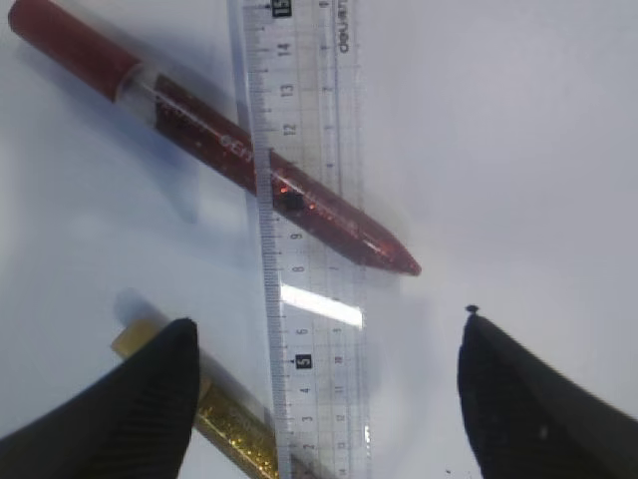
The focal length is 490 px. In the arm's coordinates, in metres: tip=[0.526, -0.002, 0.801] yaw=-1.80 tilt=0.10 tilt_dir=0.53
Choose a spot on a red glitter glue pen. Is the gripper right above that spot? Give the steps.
Red glitter glue pen: at (92, 57)
Going straight down, the gripper lands at: (334, 299)
Offset right in the picture ≈ -0.061 m
Offset up in the picture ≈ 0.069 m
Picture right, in the arm's axes = (cos(yaw), sin(yaw)) = (cos(-1.80), sin(-1.80)) = (-0.227, -0.974)
Picture up, in the arm's axes = (-sin(yaw), cos(yaw)) = (0.974, -0.227)
Move = offset right × picture right + offset up × picture up = -0.061 × (-0.227, -0.974) + 0.069 × (0.974, -0.227) = (0.081, 0.044) m
Goal = tip + move = (0.526, -0.002) + (0.081, 0.044) = (0.607, 0.042) m
Length of the move = √(0.081² + 0.044²) = 0.092 m
Lined up (within 0.02 m)? 0.092 ≥ 0.02, so no
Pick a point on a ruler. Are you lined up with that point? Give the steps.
Ruler: at (300, 42)
Going straight down, the gripper lands at: (334, 299)
Offset right in the picture ≈ -0.011 m
Offset up in the picture ≈ 0.073 m
Picture right, in the arm's axes = (cos(yaw), sin(yaw)) = (cos(-1.80), sin(-1.80)) = (-0.227, -0.974)
Picture up, in the arm's axes = (-sin(yaw), cos(yaw)) = (0.974, -0.227)
Move = offset right × picture right + offset up × picture up = -0.011 × (-0.227, -0.974) + 0.073 × (0.974, -0.227) = (0.074, -0.006) m
Goal = tip + move = (0.526, -0.002) + (0.074, -0.006) = (0.600, -0.008) m
Length of the move = √(0.074² + (-0.006)²) = 0.074 m
Lined up (within 0.02 m)? 0.074 ≥ 0.02, so no
